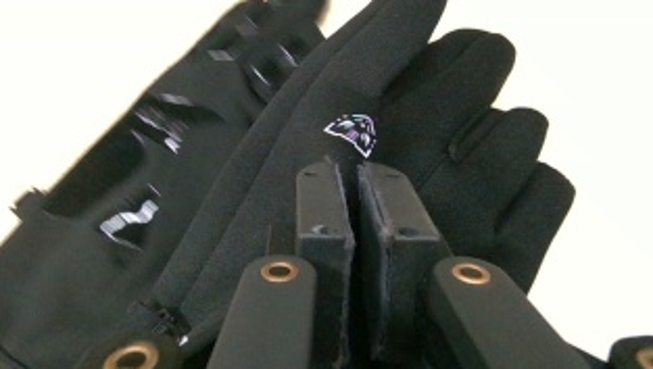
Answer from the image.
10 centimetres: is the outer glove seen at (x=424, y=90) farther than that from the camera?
yep

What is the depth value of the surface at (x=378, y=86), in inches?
5 inches

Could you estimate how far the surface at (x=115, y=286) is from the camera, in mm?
163 millimetres

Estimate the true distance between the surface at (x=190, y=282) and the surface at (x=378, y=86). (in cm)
8 centimetres

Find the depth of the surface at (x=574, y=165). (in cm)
19 centimetres

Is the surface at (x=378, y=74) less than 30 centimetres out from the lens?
yep

